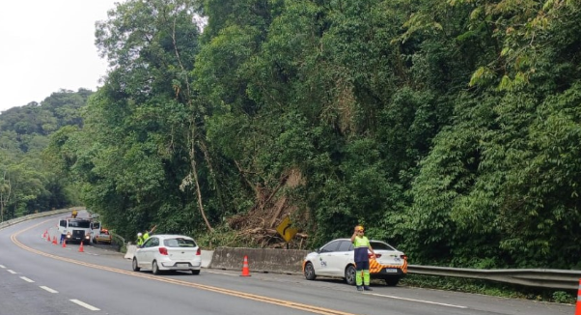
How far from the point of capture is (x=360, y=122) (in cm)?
2269

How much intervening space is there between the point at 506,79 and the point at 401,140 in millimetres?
8632

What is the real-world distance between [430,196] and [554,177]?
4.57 m

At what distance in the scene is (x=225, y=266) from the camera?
25.0m

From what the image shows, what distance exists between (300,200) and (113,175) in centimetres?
2074

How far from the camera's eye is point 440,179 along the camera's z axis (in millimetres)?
17268

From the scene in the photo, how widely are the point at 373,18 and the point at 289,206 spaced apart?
11.7 meters

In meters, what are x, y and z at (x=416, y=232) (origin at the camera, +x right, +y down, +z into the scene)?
(4.04, 2.40, 17.67)

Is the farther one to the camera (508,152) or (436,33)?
(436,33)

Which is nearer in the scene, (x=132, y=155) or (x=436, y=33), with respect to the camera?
(x=436, y=33)

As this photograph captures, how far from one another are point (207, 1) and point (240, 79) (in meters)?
5.79

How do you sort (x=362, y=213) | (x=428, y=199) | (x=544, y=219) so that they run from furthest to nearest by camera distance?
(x=362, y=213), (x=428, y=199), (x=544, y=219)

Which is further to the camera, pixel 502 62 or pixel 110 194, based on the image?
pixel 110 194

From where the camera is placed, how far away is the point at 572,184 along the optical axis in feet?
41.0

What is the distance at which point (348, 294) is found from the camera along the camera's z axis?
13773 millimetres

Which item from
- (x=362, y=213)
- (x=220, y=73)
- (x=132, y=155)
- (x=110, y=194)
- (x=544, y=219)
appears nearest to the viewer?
(x=544, y=219)

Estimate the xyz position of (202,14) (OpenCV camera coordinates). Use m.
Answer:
(-5.91, -9.55, 37.53)

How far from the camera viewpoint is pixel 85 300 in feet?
41.2

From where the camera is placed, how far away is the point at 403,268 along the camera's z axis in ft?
52.5

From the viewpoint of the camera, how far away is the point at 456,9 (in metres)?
19.2

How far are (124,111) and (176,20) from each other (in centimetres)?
790

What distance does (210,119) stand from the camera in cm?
3213

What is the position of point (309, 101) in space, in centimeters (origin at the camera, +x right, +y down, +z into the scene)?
(80, -234, 2342)
